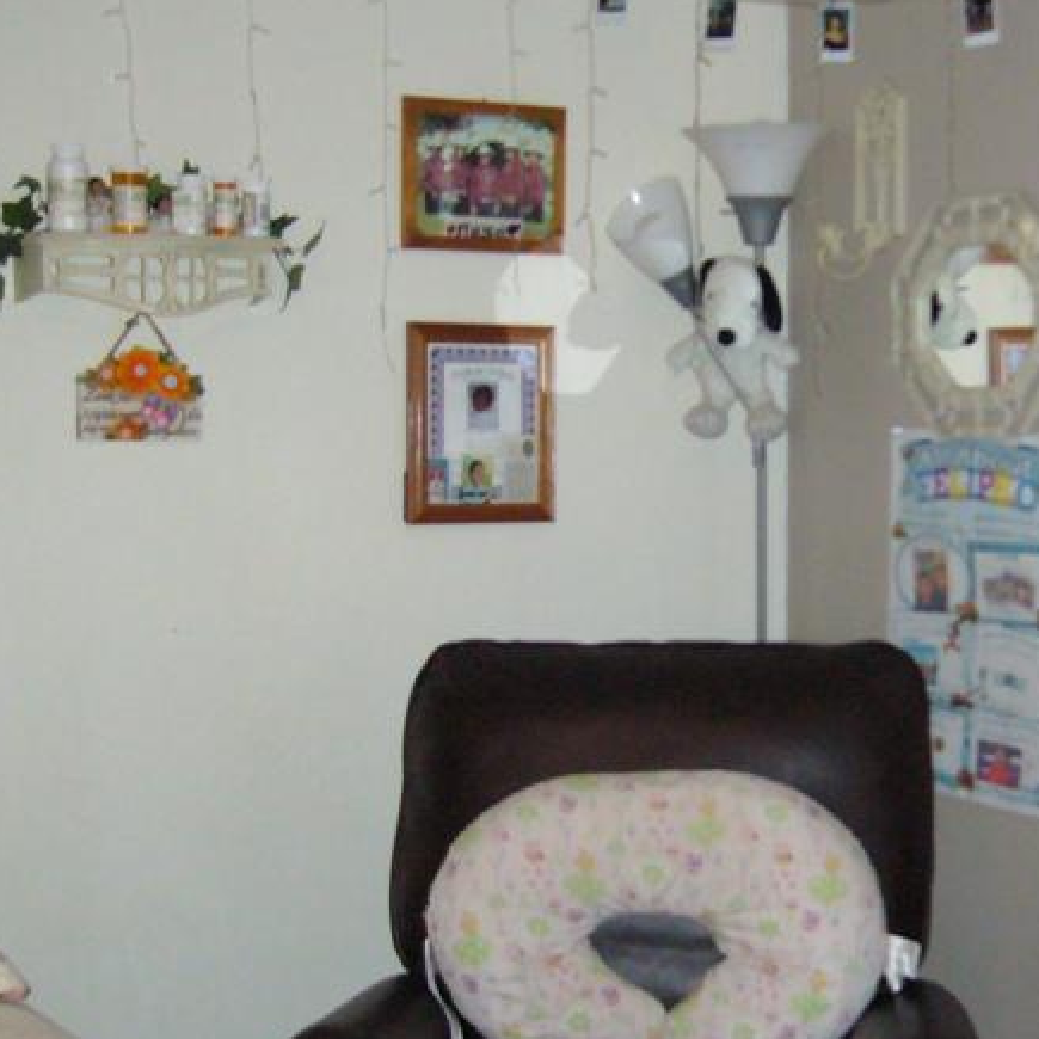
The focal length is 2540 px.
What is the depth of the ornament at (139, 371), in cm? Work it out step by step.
Edge pixels: (75, 380), (203, 381)
Real size ≈ 18.8 cm
Apparent size = √((203 - 75)² + (381 - 380)²) = 128 px
Depth = focal length × real size / apparent size = 2540 × 18.8 / 128 = 373.1 cm
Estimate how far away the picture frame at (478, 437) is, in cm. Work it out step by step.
Edge pixels: (478, 323), (478, 523)
Real size ≈ 31.9 cm
Apparent size = 523 - 323 = 200 px
Depth = focal length × real size / apparent size = 2540 × 31.9 / 200 = 405.1 cm
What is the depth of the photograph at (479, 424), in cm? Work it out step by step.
Edge pixels: (479, 323), (479, 524)
Real size ≈ 31.9 cm
Apparent size = 524 - 323 = 201 px
Depth = focal length × real size / apparent size = 2540 × 31.9 / 201 = 403.1 cm
